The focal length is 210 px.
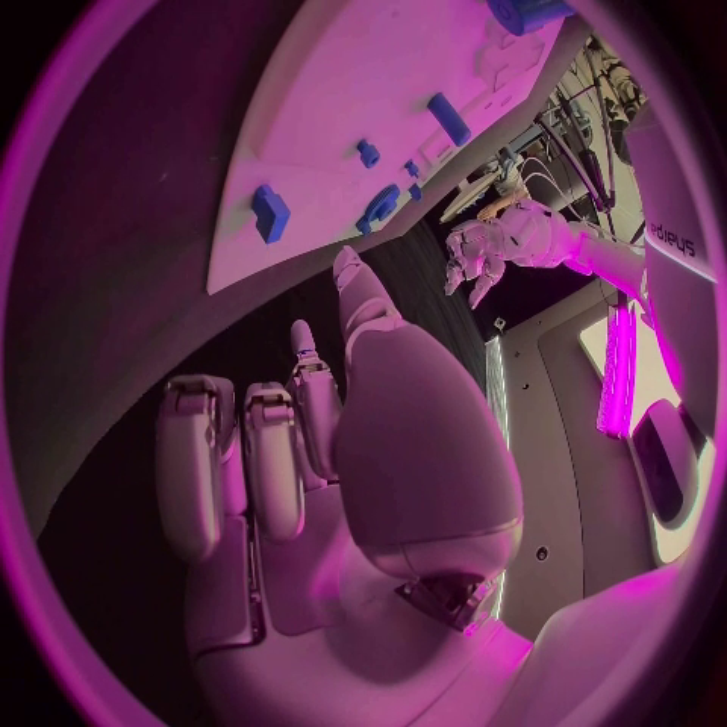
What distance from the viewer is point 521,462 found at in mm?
1302

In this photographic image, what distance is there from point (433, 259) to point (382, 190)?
2011 millimetres

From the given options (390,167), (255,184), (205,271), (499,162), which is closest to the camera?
(255,184)

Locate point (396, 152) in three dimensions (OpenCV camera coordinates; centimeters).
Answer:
(4.1, -17.7, 16.9)

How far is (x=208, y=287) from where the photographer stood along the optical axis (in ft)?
0.474

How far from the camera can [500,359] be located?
2233 millimetres

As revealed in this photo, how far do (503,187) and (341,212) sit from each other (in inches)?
72.25

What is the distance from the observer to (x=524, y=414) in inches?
60.93

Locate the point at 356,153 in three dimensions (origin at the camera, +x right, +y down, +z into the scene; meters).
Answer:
(0.000, -0.132, 0.129)

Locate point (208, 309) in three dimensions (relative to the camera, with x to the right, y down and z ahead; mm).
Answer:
(-158, -45, 179)

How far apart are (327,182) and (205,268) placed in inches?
4.63

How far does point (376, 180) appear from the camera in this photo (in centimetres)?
20.7

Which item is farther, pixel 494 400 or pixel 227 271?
pixel 494 400

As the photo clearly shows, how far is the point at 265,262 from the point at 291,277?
11.8 cm

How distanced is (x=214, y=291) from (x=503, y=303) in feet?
9.976

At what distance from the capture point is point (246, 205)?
10.7 cm

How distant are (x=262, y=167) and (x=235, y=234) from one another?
0.161ft

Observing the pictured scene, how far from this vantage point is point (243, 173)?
0.084 meters

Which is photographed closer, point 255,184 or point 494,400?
point 255,184

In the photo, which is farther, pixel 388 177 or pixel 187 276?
pixel 388 177

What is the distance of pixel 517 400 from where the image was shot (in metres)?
1.708

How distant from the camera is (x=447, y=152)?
0.233 metres

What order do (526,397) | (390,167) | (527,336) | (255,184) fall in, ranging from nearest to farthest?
(255,184)
(390,167)
(526,397)
(527,336)
